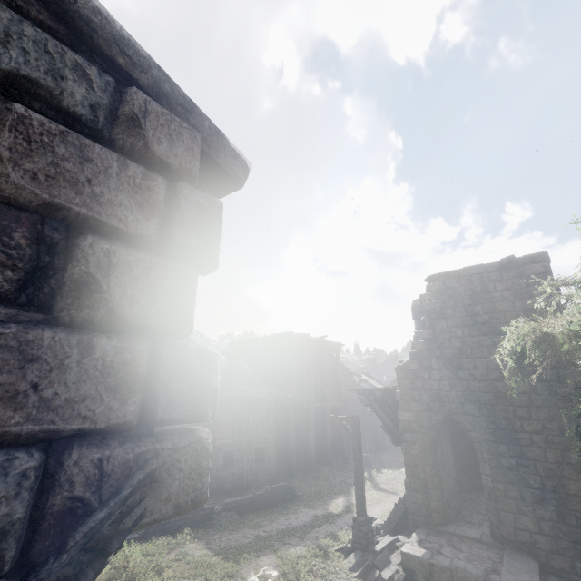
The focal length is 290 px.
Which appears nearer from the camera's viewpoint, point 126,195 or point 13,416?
point 13,416

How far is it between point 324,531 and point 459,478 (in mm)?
6544

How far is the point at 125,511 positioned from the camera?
112 cm

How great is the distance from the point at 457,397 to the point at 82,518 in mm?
12995

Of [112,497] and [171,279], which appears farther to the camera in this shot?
[171,279]

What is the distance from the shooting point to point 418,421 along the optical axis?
39.1 ft

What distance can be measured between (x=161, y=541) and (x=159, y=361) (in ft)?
42.8

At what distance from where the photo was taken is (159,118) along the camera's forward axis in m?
1.58

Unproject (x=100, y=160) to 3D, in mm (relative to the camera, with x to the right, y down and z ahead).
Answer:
(-862, -591, 1317)

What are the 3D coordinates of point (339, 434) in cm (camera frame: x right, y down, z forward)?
(505, 1470, 2967)

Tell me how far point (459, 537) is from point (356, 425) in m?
4.79

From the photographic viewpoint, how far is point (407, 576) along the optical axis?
29.5 ft

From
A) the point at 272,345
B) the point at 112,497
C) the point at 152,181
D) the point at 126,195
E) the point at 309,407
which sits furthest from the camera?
the point at 272,345

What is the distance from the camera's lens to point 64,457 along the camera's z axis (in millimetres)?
1050

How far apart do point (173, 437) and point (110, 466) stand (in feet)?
0.89

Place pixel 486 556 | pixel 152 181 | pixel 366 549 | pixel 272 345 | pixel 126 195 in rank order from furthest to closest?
pixel 272 345
pixel 366 549
pixel 486 556
pixel 152 181
pixel 126 195

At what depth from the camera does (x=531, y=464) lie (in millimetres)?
9586

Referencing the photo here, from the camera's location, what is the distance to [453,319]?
12047mm

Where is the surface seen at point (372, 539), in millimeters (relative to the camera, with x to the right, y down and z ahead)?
(3069, 9309, 10852)

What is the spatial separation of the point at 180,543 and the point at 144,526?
12519mm

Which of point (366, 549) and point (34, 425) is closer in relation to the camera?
point (34, 425)

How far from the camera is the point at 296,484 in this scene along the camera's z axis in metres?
19.1

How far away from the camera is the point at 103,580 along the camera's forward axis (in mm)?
7949
